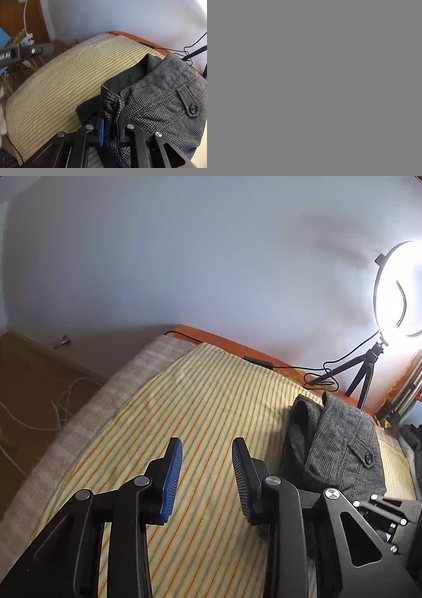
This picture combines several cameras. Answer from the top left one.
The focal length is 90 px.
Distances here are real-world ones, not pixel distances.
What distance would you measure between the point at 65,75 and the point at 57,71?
0.036m

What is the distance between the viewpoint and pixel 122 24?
371mm

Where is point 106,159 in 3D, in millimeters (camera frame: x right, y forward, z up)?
(2, 90, -98)

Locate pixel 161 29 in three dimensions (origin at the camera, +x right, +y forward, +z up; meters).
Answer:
(0.219, 0.256, 0.212)

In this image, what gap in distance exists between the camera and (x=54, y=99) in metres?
0.177

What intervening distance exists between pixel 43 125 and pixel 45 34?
5.036 feet

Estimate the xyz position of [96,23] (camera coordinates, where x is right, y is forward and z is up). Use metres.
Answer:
(-0.047, 0.475, 0.369)

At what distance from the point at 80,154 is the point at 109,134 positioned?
0.180 feet

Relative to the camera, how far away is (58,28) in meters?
0.917

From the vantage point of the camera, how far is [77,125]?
140mm

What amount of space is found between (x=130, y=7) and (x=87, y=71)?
33.3 cm

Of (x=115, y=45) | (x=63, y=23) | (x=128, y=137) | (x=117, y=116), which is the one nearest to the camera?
(x=128, y=137)

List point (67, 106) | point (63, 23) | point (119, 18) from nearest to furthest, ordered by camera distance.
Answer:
1. point (67, 106)
2. point (119, 18)
3. point (63, 23)

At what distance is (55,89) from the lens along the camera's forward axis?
0.193 m

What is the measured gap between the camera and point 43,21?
0.953 metres

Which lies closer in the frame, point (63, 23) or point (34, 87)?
point (34, 87)

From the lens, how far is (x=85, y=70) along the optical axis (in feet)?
0.735

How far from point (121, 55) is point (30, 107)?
0.280 meters

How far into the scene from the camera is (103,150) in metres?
0.094

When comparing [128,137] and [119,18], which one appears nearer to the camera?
[128,137]

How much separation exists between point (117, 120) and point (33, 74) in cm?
30.0

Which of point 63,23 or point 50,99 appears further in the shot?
point 63,23

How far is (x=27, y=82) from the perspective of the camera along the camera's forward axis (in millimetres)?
219
